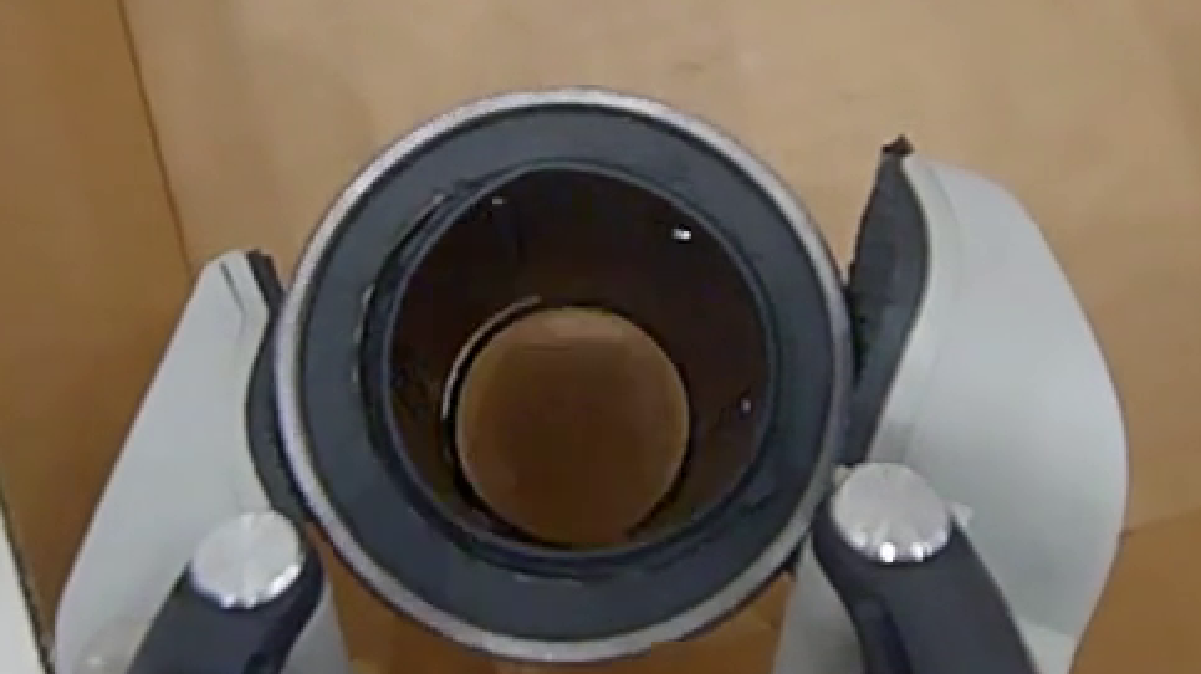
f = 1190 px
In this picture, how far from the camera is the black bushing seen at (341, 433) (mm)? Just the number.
105
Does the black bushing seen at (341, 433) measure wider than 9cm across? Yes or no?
no
